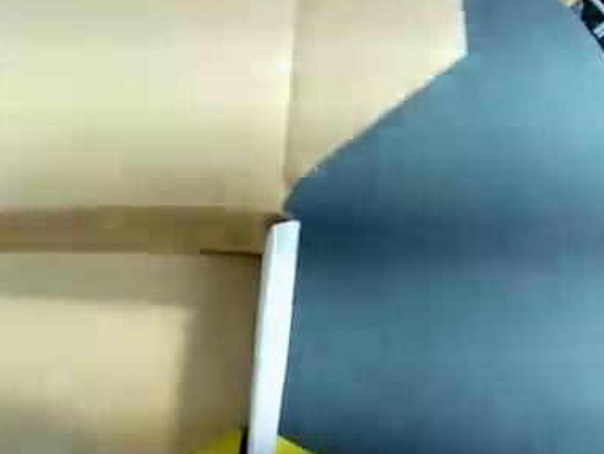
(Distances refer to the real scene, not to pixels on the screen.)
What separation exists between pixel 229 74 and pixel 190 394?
121 mm

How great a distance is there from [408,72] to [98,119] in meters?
0.136

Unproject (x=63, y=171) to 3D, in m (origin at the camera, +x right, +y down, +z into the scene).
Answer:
(-0.087, -0.026, 0.102)

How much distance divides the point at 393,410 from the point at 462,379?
34mm

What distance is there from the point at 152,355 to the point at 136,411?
0.021 meters

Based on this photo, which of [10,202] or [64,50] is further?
[64,50]

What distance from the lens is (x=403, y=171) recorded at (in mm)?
129

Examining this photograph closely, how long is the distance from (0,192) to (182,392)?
10.9 centimetres

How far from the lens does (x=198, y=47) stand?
0.412 ft

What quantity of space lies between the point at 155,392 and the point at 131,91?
114 mm

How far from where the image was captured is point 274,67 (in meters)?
0.128

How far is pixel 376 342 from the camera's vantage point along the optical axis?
0.110 m

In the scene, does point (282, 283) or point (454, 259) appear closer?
point (282, 283)

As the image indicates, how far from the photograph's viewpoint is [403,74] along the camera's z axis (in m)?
0.143

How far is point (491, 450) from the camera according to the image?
11.3cm

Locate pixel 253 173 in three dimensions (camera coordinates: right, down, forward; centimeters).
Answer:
(-1.6, -1.9, 11.6)

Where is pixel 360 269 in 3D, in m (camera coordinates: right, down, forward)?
(0.020, 0.014, 0.115)

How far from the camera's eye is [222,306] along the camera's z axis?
0.340 feet

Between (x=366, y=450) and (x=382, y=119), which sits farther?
(x=382, y=119)

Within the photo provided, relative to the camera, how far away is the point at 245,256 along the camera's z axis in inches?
4.34

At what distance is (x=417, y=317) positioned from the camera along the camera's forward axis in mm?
116
